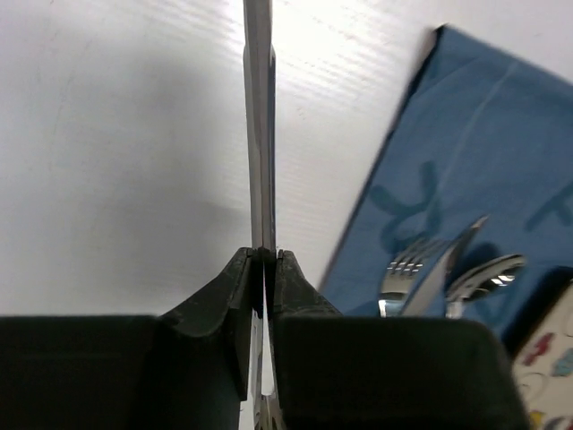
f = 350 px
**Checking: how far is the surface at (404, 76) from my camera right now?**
The depth is 19.0 cm.

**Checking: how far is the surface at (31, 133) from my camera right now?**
The depth is 16.4 cm.

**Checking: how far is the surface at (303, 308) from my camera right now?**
The depth is 8.4 cm.

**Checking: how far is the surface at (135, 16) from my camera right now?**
The depth is 15.4 cm.

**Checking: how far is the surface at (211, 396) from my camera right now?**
The depth is 6.3 cm.

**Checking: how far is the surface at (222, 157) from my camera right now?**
The depth is 18.8 cm.

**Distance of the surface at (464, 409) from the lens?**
That's 2.9 cm.

